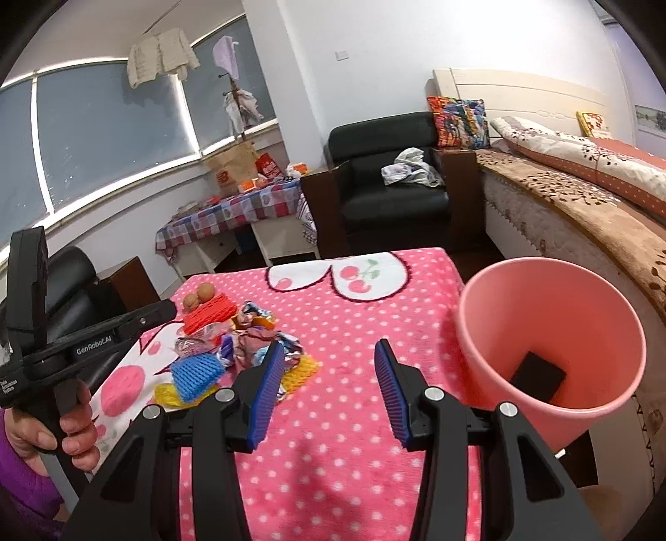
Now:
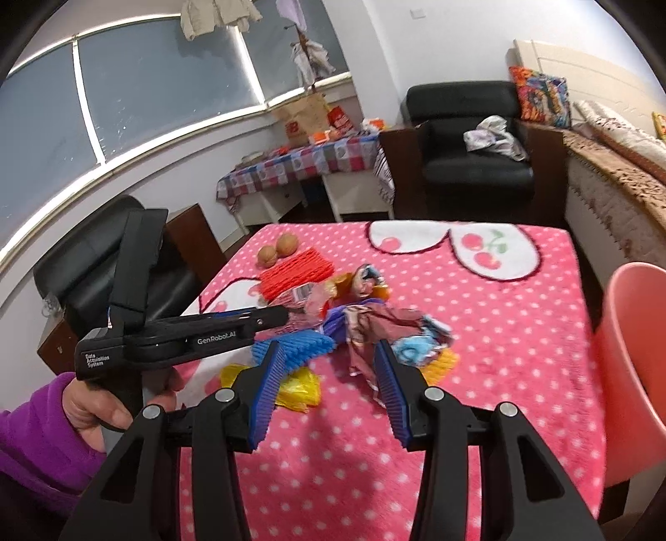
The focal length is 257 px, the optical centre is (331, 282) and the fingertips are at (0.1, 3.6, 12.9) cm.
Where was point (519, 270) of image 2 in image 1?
[387, 290]
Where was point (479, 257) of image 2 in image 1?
[353, 284]
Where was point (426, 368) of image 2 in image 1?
[291, 373]
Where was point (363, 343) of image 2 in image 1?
[244, 357]
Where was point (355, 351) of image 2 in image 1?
[240, 364]
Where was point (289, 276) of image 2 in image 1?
[203, 316]
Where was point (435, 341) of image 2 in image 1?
[288, 349]
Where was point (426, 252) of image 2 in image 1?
[310, 286]
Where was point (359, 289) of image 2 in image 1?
[240, 320]
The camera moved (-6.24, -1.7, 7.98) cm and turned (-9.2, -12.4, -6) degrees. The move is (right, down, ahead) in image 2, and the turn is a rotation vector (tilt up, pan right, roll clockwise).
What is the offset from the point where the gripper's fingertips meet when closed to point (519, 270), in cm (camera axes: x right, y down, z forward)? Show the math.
Same point in image 1: (387, 290)
Lens distortion: too large to triangulate
Depth by eye ≈ 22.5 cm
Right of the camera ≈ 20.6 cm
Down from the camera ≈ -1.3 cm
From the fingertips = (right, down, depth) - fingertips = (20.6, -1.3, 22.5) - (0.1, 3.6, 12.9) = (20.5, -4.9, 9.6) cm
Between the fingers? no
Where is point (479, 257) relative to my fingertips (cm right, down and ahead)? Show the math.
Same point in image 1: (353, 284)
Lens distortion: too large to triangulate
Depth by eye ≈ 26.3 cm
Right of the camera ≈ 17.3 cm
Down from the camera ≈ -3.0 cm
From the fingertips = (right, down, depth) - fingertips = (17.3, -3.0, 26.3) - (0.1, 3.6, 12.9) = (17.2, -6.6, 13.4) cm
Between the fingers? no
